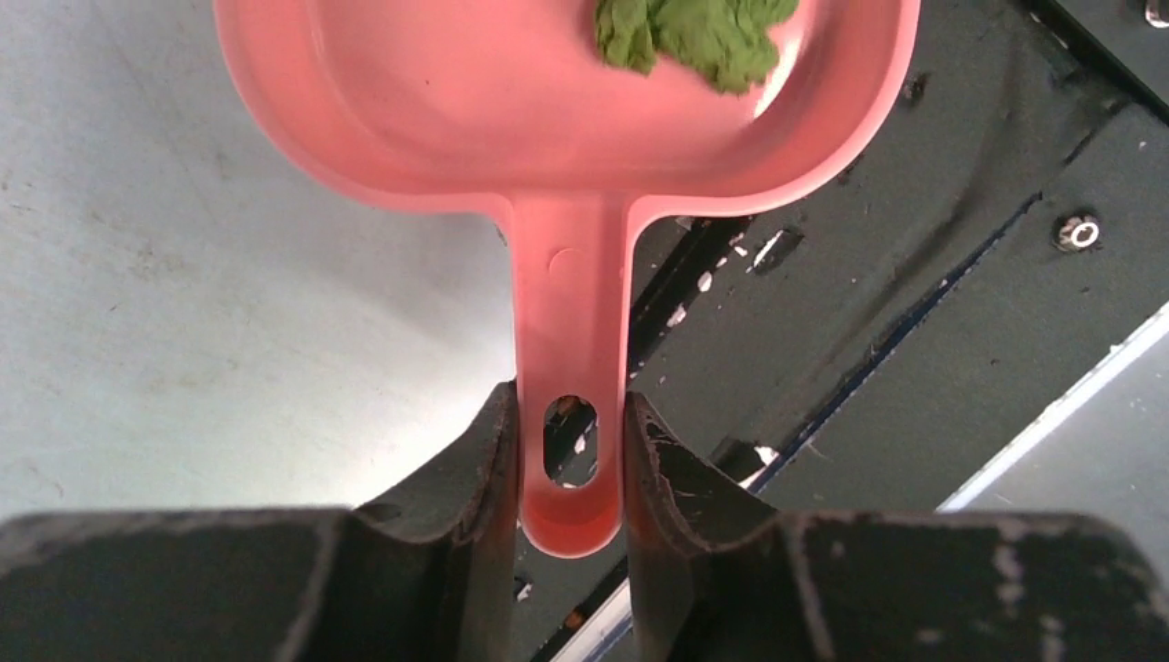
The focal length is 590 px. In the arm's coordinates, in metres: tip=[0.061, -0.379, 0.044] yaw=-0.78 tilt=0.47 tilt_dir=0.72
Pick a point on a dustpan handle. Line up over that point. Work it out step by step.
Dustpan handle: at (570, 240)
Where the gripper would land: (579, 349)
Error right in the picture ≈ -0.002 m
Error up in the picture ≈ 0.045 m
Picture right, in the arm's axes = (cos(yaw), sin(yaw)) = (cos(-0.78), sin(-0.78)) = (0.711, -0.703)
Picture up, in the arm's axes = (-sin(yaw), cos(yaw)) = (0.703, 0.711)
Move = error right * picture right + error up * picture up = -0.002 * (0.711, -0.703) + 0.045 * (0.703, 0.711) = (0.030, 0.033) m
Goal = tip + move = (0.061, -0.379) + (0.030, 0.033) = (0.091, -0.346) m
Length of the move = sqrt(0.030^2 + 0.033^2) = 0.045 m
Lined up already (within 0.02 m)? 0.045 >= 0.02, so no
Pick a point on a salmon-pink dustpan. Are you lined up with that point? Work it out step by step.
Salmon-pink dustpan: at (444, 104)
Where the gripper would land: (579, 349)
Error right in the picture ≈ -0.032 m
Error up in the picture ≈ 0.071 m
Picture right, in the arm's axes = (cos(yaw), sin(yaw)) = (cos(-0.78), sin(-0.78)) = (0.711, -0.703)
Picture up, in the arm's axes = (-sin(yaw), cos(yaw)) = (0.703, 0.711)
Move = error right * picture right + error up * picture up = -0.032 * (0.711, -0.703) + 0.071 * (0.703, 0.711) = (0.027, 0.073) m
Goal = tip + move = (0.061, -0.379) + (0.027, 0.073) = (0.088, -0.306) m
Length of the move = sqrt(0.027^2 + 0.073^2) = 0.078 m
Lined up (within 0.02 m)? 0.078 >= 0.02, so no
